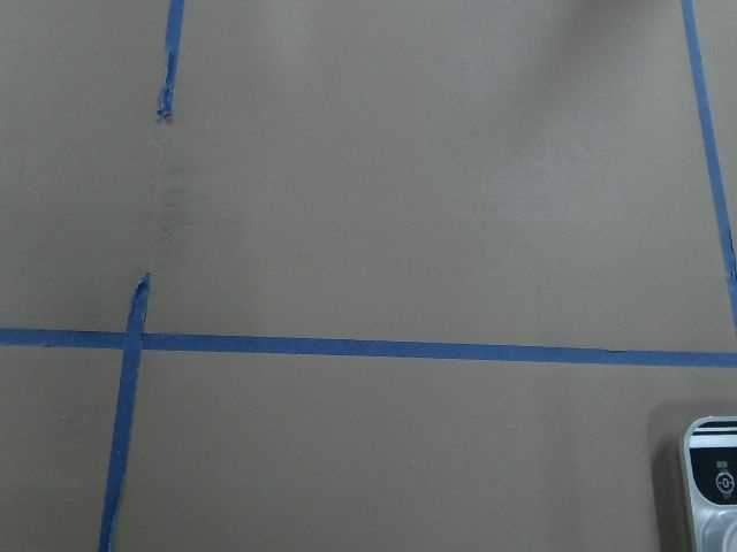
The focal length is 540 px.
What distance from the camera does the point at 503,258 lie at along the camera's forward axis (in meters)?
0.360

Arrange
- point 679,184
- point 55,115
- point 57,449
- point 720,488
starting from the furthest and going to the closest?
point 679,184, point 55,115, point 720,488, point 57,449

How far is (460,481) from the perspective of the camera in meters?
0.322

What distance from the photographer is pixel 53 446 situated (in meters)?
0.300

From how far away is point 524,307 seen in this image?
0.353m

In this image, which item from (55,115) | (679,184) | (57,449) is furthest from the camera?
(679,184)

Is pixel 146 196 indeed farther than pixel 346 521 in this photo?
Yes

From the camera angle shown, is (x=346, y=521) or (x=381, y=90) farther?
(x=381, y=90)

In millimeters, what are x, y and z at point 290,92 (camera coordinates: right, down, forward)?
(-54, -129, 370)

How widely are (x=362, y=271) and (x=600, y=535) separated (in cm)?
21.7

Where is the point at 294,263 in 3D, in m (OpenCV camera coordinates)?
(-0.048, -0.010, 0.342)

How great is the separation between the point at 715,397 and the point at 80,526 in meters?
0.397

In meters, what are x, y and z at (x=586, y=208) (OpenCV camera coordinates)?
(0.153, -0.050, 0.376)

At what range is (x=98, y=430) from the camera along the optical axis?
0.304 meters

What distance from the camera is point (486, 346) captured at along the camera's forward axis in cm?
34.4

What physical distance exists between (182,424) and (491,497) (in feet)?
0.616

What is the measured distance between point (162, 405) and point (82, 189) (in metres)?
0.146

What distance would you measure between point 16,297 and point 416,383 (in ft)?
0.803

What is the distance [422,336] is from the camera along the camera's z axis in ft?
1.117

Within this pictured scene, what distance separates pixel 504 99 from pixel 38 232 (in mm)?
324

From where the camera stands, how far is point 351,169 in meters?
0.362

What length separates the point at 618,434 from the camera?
1.117 ft

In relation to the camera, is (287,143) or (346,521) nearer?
(346,521)
